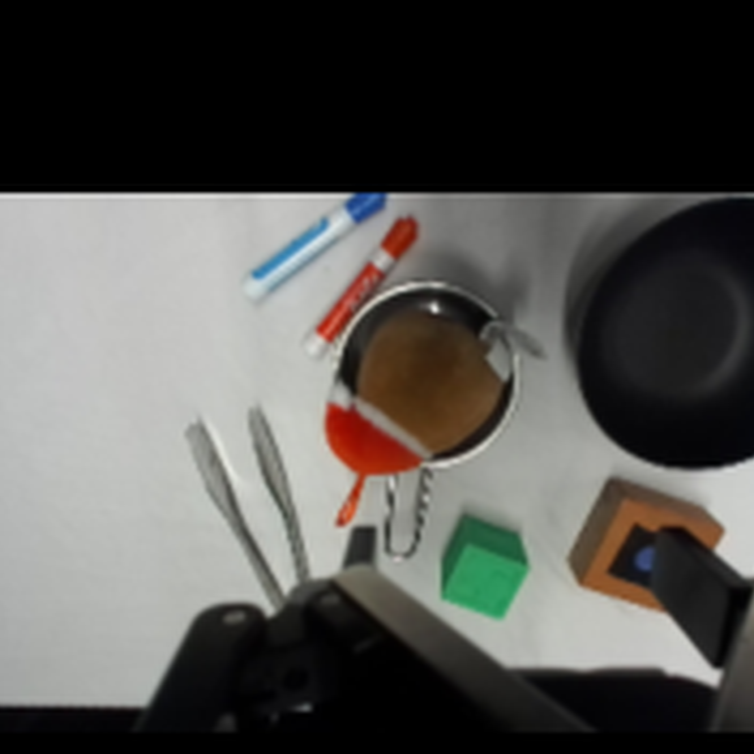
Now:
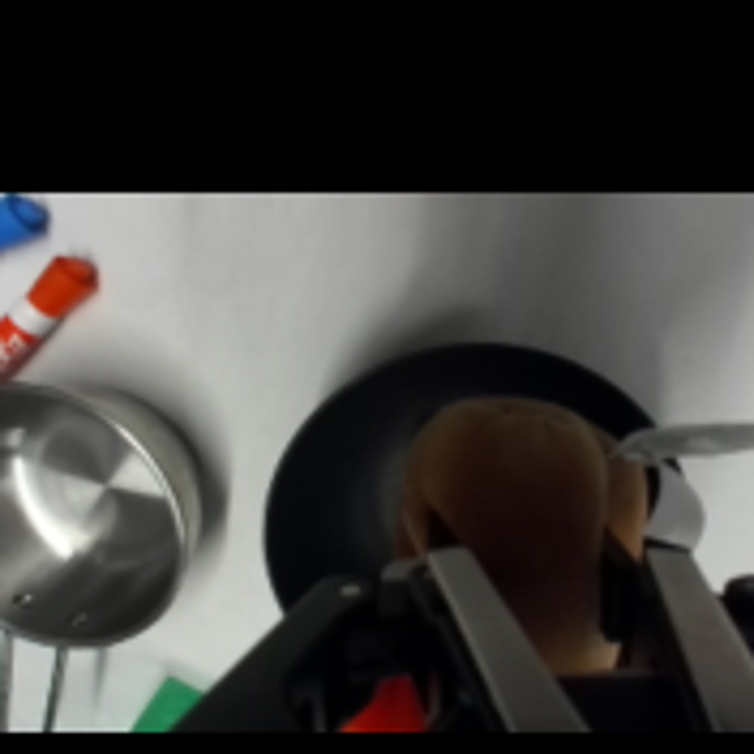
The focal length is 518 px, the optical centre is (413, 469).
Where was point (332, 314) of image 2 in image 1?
[572, 219]
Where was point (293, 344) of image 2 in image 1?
[546, 246]
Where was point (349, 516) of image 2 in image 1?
[596, 356]
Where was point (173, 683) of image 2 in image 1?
[468, 515]
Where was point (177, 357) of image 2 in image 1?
[469, 271]
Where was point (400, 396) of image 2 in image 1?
[632, 260]
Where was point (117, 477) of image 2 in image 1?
hidden
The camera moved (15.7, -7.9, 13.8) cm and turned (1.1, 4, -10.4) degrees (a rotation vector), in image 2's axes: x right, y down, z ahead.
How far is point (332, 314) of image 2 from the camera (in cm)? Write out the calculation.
Same point in image 1: (572, 219)
Lens distortion: small
Corrected for the turn = (572, 219) rotated by (-1.1, -4, 10.4) degrees = (572, 265)
Parallax in x = 572 - 332 = 240 px
Pixels from centre = 572 - 413 = 159 px
Depth = (focal length * move right - pixels from centre * move ahead) / parallax = (518 * 15.7 - 159 * 13.8) / 240 = (8132.6 - 2194.2) / 240 = 5938.4 / 240 = 24.7 cm
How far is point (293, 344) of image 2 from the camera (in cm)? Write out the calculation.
Same point in image 1: (546, 246)
Lens distortion: small
Corrected for the turn = (546, 246) rotated by (-1.1, -4, 10.4) degrees = (543, 285)
Parallax in x = 543 - 293 = 250 px
Pixels from centre = 543 - 413 = 130 px
Depth = (focal length * move right - pixels from centre * move ahead) / parallax = (518 * 15.7 - 130 * 13.8) / 250 = (8132.6 - 1794) / 250 = 6338.6 / 250 = 25.4 cm
